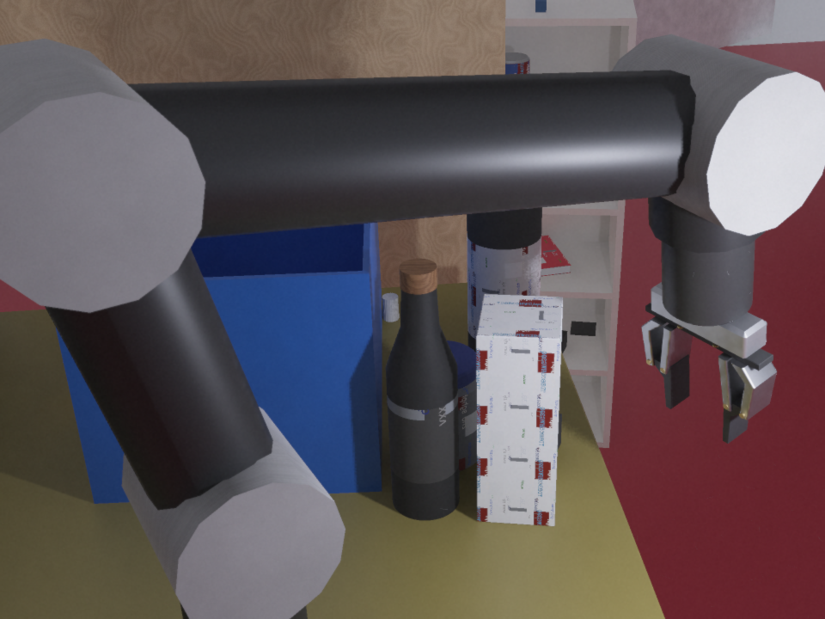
Which object, the box at pixel (518, 407) or the cap at pixel (390, 307), has more distance to the camera?
1. the box
2. the cap
2
How far into the scene is the bottle at pixel (422, 402), counting from the camera?
1. 34 in
2. 58 in
3. 98 in
4. 20 in
1
which one is more distant the point at (57, 591) or the point at (344, 264)
1. the point at (57, 591)
2. the point at (344, 264)
2
From the camera, how far is the point at (460, 437)?
1. 17 in
2. 38 in
2
